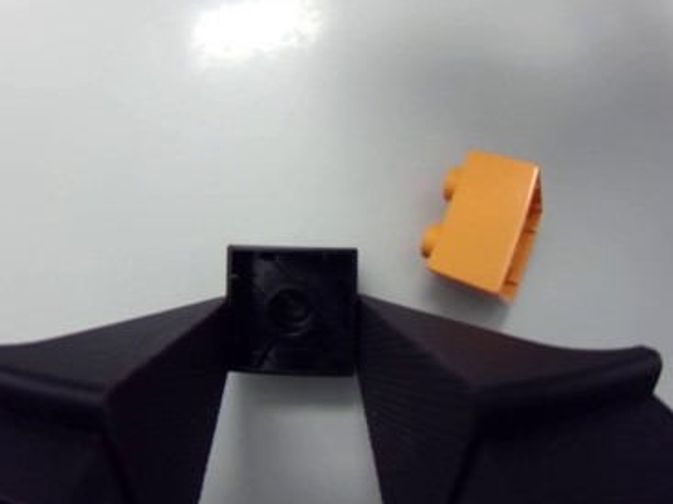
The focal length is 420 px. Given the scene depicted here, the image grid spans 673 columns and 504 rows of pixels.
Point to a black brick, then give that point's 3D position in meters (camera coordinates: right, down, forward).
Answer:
(292,308), at (-0.011, 0.014, 0.102)

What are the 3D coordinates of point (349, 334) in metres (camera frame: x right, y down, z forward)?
(0.003, 0.020, 0.100)

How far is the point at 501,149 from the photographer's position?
12.4cm

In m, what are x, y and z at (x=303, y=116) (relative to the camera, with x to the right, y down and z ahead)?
(-0.010, -0.041, 0.122)

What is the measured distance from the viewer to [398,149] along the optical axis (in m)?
0.123

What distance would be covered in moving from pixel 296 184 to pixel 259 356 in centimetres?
5.2

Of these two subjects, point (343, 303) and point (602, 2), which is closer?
point (343, 303)

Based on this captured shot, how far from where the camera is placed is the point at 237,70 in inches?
4.80

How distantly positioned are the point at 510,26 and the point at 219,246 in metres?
0.127

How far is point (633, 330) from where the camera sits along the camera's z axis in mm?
124

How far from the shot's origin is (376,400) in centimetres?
8.3

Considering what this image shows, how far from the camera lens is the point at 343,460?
12.0 centimetres

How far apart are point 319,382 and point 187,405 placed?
5.8cm

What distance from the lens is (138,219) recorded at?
120mm

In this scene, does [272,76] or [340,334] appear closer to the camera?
[340,334]

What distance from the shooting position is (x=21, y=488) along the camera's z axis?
27 mm

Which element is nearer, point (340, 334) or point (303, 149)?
point (340, 334)

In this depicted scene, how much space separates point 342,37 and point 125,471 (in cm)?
13.1
